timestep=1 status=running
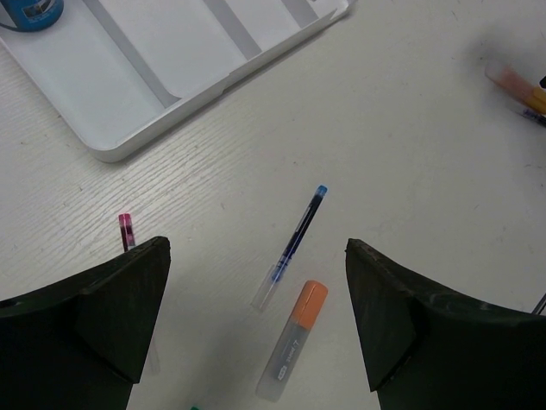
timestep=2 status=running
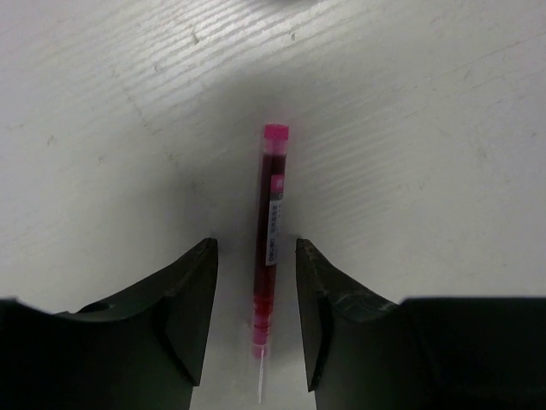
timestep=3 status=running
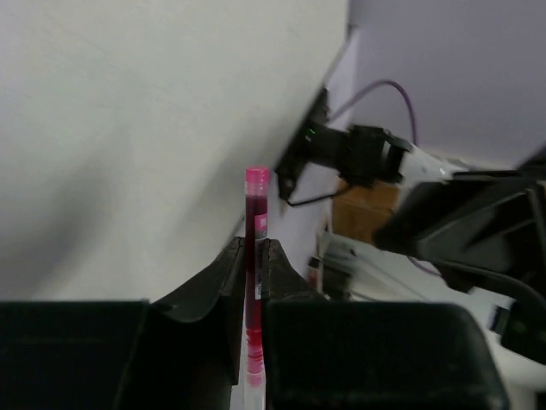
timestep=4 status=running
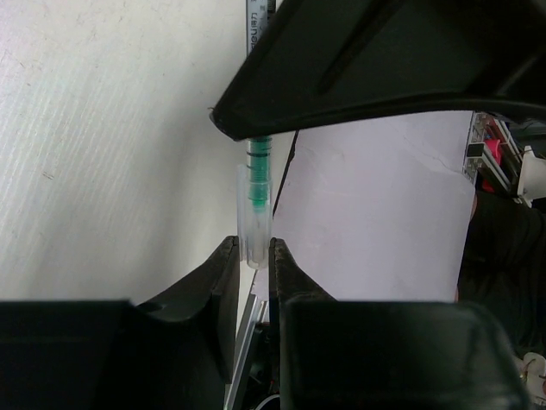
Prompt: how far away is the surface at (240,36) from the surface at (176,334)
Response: 32.2 centimeters

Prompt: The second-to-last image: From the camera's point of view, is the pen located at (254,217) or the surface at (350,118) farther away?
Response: The surface at (350,118)

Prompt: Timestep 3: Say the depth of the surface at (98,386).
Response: 2.9 centimeters

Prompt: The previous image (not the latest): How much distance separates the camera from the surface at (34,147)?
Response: 16.2 centimeters

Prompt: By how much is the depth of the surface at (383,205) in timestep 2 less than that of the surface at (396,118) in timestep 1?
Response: 26.0 centimeters

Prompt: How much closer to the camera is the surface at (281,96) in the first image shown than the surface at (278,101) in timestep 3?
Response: 5.6 centimeters

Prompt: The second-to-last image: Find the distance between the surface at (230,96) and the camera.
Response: 31.4 centimeters

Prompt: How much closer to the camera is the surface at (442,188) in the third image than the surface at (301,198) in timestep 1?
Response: 10.3 centimeters

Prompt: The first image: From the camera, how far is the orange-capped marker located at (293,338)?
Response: 32.8 centimeters

